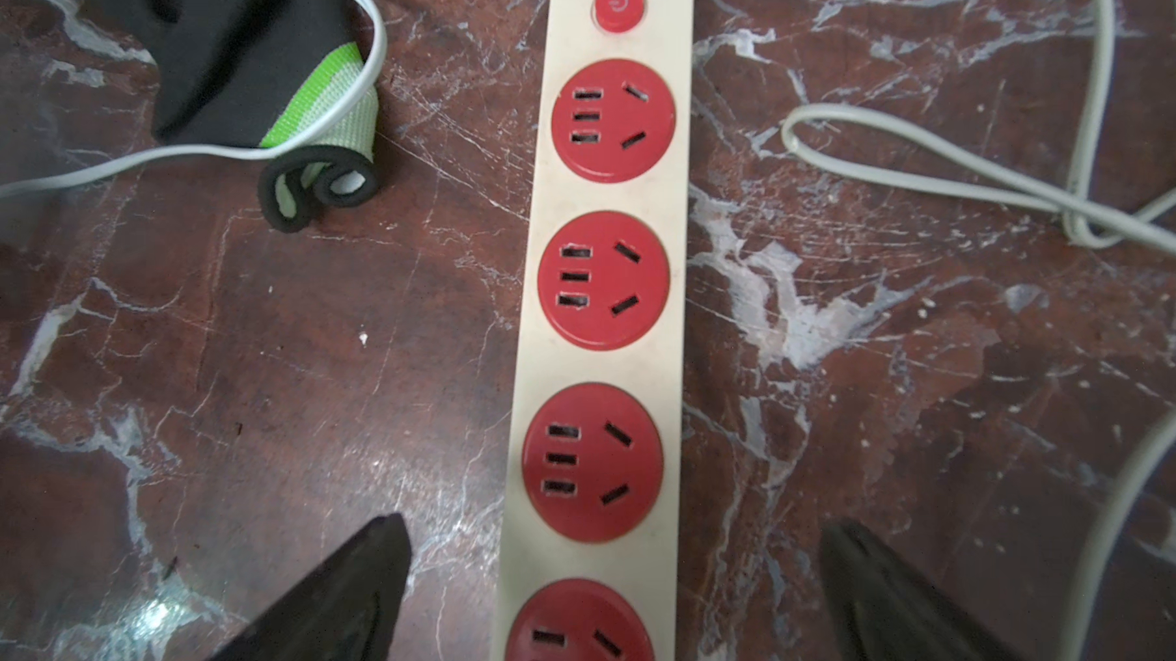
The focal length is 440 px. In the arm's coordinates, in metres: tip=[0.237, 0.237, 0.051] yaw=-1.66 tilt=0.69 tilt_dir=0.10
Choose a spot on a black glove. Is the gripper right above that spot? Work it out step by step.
Black glove: at (245, 33)
Where the gripper would land: (620, 515)
Gap right in the picture ≈ -0.151 m
Gap up in the picture ≈ 0.154 m
Picture right, in the arm's axes = (cos(yaw), sin(yaw)) = (cos(-1.66), sin(-1.66)) = (-0.089, -0.996)
Picture up, in the arm's axes = (-sin(yaw), cos(yaw)) = (0.996, -0.089)
Move = gap right × picture right + gap up × picture up = -0.151 × (-0.089, -0.996) + 0.154 × (0.996, -0.089) = (0.167, 0.137) m
Goal = tip + move = (0.237, 0.237) + (0.167, 0.137) = (0.404, 0.374) m
Distance to move = √(0.167² + 0.137²) = 0.216 m
Lined up (within 0.02 m)? 0.216 ≥ 0.02, so no
